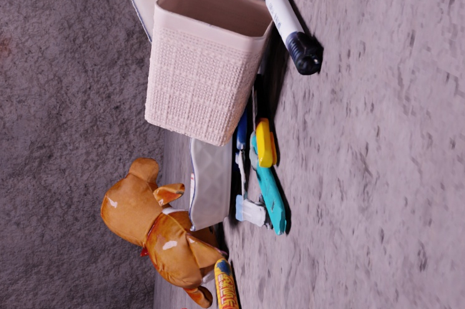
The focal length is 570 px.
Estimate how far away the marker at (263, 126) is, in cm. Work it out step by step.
Edge pixels: (257, 74), (274, 166)
Physical size across the line of sight ~ 8.3 cm
Size in the image = sqrt((274 - 257)**2 + (166 - 74)**2) = 94 px
Depth = focal length * physical size / size in the image = 570 * 8.3 / 94 = 50.3 cm
